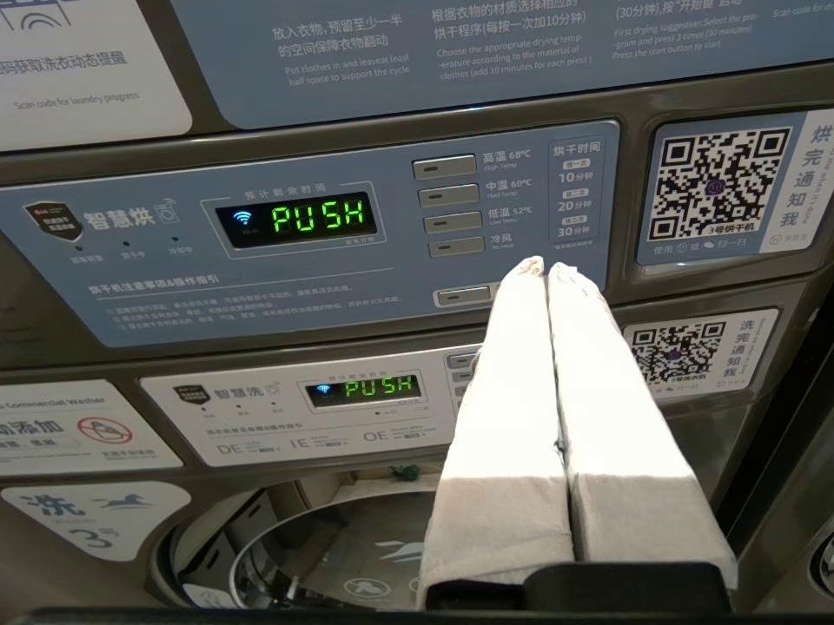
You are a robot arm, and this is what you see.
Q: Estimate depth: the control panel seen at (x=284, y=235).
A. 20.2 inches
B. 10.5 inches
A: B. 10.5 inches
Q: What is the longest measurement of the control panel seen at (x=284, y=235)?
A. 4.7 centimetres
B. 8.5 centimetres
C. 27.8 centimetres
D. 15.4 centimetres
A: C. 27.8 centimetres
